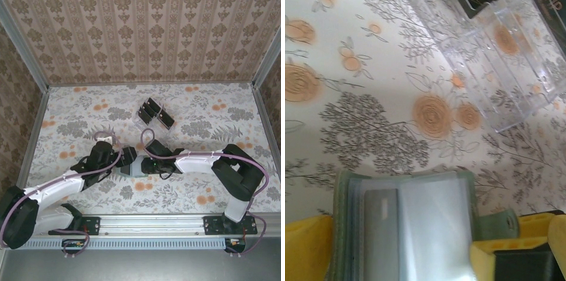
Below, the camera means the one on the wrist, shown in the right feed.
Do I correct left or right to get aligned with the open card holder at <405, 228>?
left
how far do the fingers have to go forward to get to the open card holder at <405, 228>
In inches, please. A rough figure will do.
roughly 2 inches
